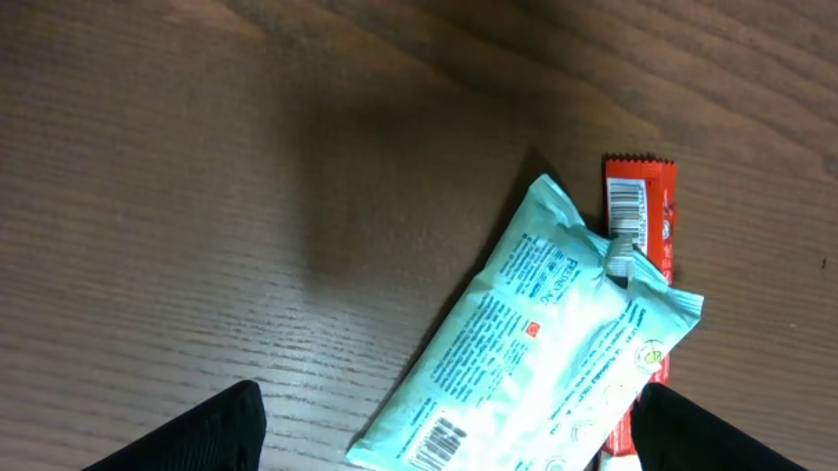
Project the centers of the teal packet at pixel (512, 399) and the crinkled red packet at pixel (640, 178) onto the image's horizontal axis. Which end of the resulting interval, left or right, comes from the crinkled red packet at pixel (640, 178)?
=> right
If this picture were rotated 90 degrees counterclockwise, which of the teal packet at pixel (512, 399) or the crinkled red packet at pixel (640, 178) would be further left?
=> the crinkled red packet
If the teal packet at pixel (512, 399) were shoved sideways into the crinkled red packet at pixel (640, 178), which side of the teal packet at pixel (512, 399) would take the hit, left or right, as the camera sees it?
=> right
